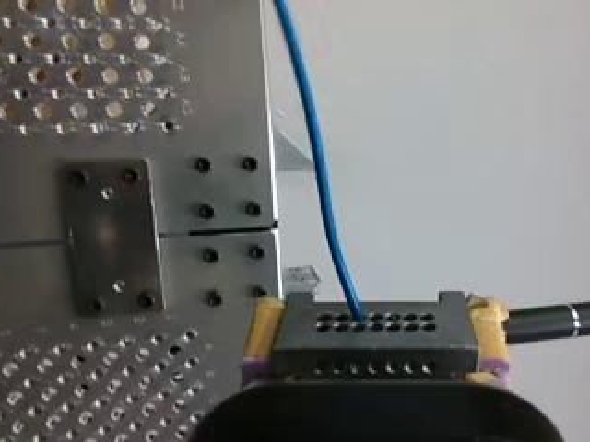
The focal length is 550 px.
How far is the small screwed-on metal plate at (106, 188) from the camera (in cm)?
35.1
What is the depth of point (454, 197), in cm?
110.1
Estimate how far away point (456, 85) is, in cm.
105.4
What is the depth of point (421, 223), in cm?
109.3
